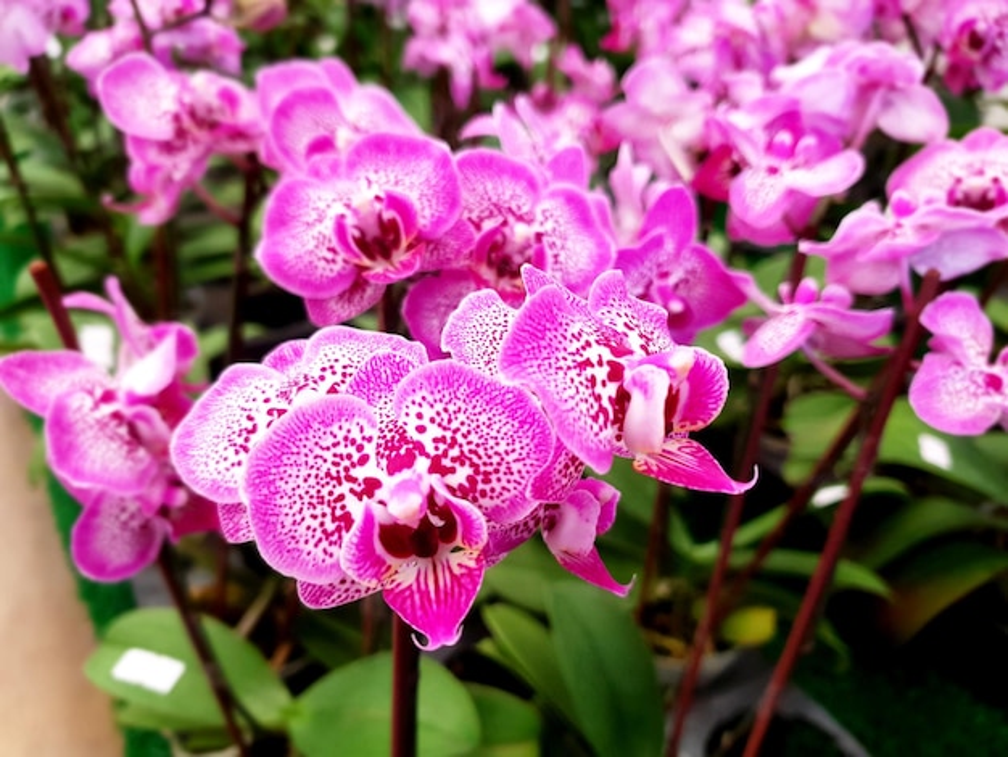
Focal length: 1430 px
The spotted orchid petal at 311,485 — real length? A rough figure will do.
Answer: Probably 5 centimeters.
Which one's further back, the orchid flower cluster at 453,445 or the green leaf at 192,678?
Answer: The green leaf is further.
